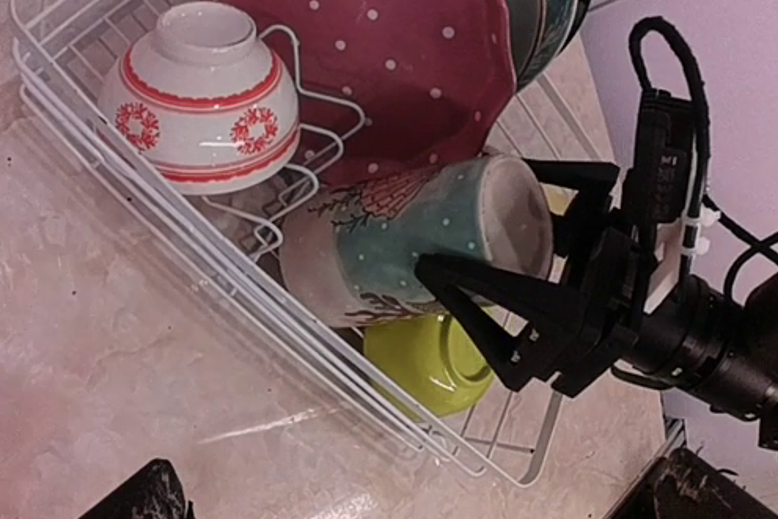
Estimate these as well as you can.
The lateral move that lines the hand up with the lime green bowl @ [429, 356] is twelve millimetres right.
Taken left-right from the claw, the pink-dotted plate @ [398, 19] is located seven millimetres left.
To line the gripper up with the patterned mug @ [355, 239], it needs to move twenty-nine millimetres left.
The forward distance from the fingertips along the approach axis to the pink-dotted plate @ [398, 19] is two hundred fifty-three millimetres.
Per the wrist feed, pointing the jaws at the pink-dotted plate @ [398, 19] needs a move up.
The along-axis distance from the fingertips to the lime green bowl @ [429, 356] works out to two hundred fifteen millimetres.
